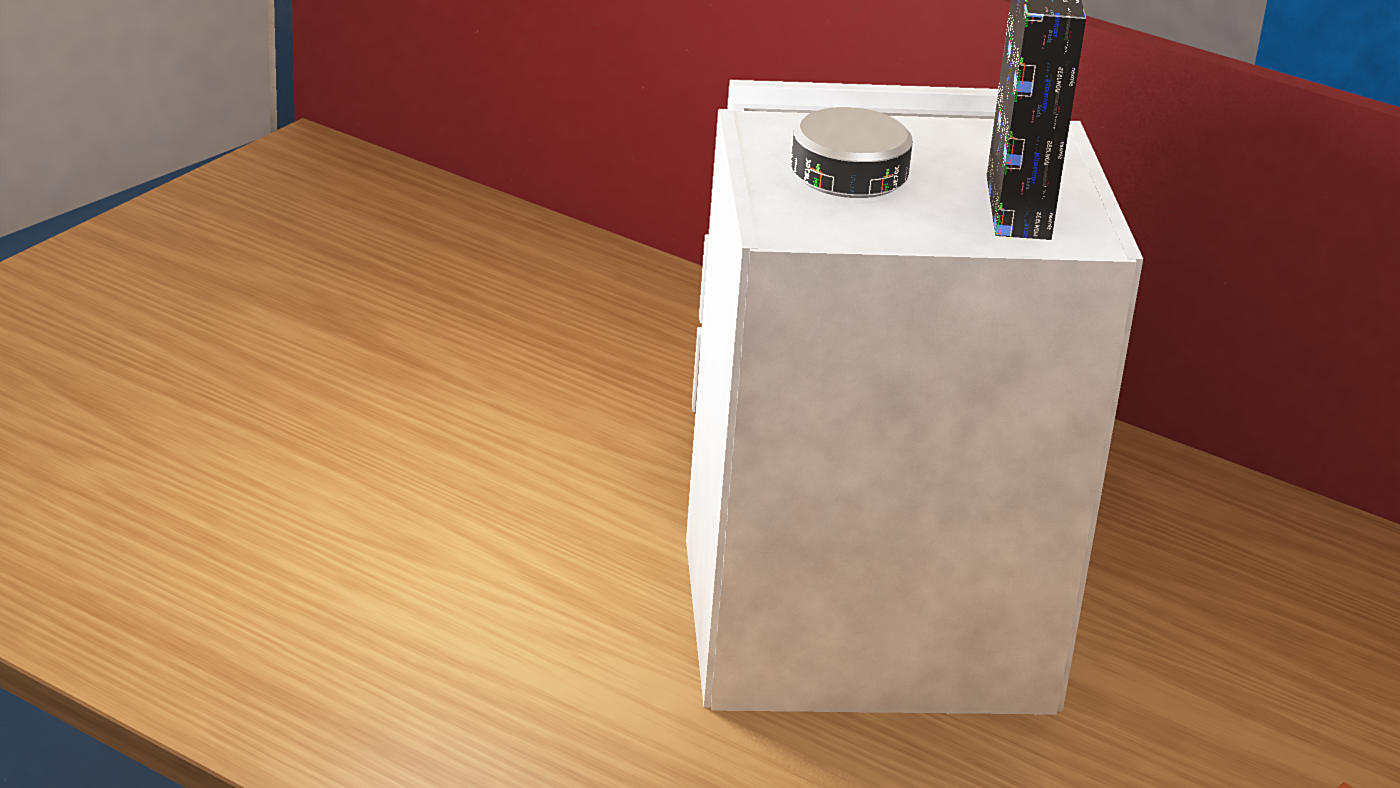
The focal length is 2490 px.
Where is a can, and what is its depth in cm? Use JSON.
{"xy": [851, 152], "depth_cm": 173.6}
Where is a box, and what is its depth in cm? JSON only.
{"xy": [1033, 115], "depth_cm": 166.9}
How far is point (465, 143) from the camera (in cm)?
259.7
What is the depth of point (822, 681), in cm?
186.8
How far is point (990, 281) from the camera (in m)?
1.70
